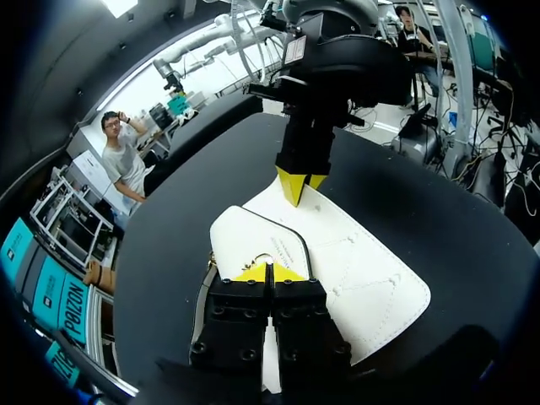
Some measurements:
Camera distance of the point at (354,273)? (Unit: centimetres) Roughly 10.4 cm from the viewpoint.
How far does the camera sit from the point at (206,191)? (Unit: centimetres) The depth is 38.1 cm.
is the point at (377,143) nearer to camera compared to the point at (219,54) yes
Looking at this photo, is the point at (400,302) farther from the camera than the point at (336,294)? no
